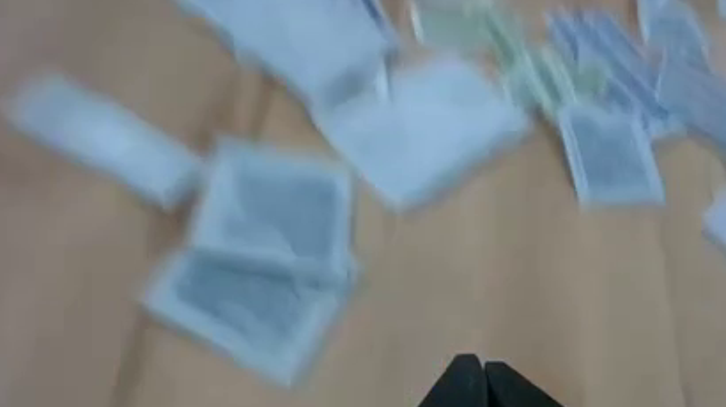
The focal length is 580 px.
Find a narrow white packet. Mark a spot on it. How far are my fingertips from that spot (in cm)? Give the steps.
Where the fingertips would meet: pixel (490, 383), depth ≈ 11.0 cm
Narrow white packet: pixel (71, 119), depth ≈ 18.7 cm
Forward = object depth - fingertip depth = 18.7 - 11.0 = 7.7 cm
Right of the fingertips ≈ -13.0 cm
Down from the fingertips ≈ -7.3 cm
Distance = √(forward² + right² + down²) = √(7.7² + (-13.0)² + (-7.3)²) = 16.8 cm
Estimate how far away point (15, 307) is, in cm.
15.5
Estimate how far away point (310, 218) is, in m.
0.198
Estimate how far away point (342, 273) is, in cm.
19.2
